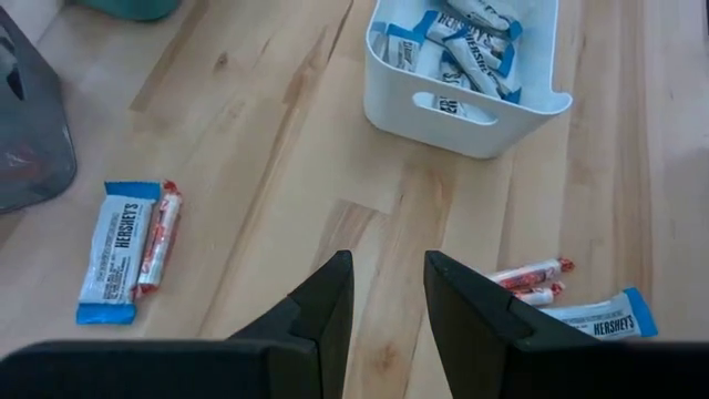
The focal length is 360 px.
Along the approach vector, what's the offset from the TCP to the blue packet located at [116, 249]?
Approximately 0.109 m.
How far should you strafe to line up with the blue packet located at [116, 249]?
Approximately 0.166 m to the left.
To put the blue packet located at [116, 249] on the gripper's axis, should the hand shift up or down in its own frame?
Move down.
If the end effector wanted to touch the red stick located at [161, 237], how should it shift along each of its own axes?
Move 0.140 m to the left, 0.047 m down and 0.117 m forward.
